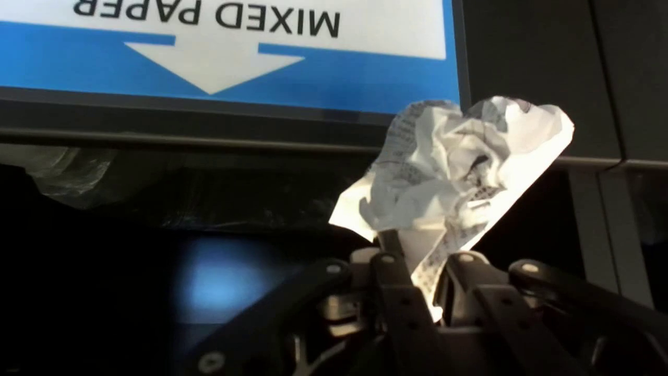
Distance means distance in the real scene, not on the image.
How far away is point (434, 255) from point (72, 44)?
21.5 centimetres

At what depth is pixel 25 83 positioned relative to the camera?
197 millimetres

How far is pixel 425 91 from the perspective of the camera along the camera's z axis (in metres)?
0.223

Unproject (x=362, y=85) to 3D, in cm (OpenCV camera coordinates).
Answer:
(1.5, -6.0, 21.9)

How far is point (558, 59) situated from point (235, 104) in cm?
20.0

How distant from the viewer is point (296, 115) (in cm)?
21.0

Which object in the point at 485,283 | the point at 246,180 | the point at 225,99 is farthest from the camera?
the point at 246,180

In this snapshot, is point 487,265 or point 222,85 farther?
point 222,85

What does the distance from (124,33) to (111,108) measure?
46 millimetres

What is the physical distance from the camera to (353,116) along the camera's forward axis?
214 millimetres

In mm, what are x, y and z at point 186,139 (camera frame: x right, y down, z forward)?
(-79, -27, 202)

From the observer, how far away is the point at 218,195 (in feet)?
1.943

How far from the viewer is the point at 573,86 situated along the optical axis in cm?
23.6

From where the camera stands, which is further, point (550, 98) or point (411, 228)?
point (550, 98)

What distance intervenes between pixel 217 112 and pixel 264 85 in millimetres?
29

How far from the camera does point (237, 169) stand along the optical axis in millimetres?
604

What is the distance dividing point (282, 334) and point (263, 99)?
143 mm

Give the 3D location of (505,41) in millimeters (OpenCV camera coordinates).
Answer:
(106, -93, 239)

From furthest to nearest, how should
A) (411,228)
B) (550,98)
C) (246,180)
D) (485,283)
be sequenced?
(246,180), (550,98), (411,228), (485,283)

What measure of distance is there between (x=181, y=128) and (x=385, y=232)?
123mm

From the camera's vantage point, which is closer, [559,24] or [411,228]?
[411,228]

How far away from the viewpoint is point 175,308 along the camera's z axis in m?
0.648

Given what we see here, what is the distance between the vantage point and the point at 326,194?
614 mm
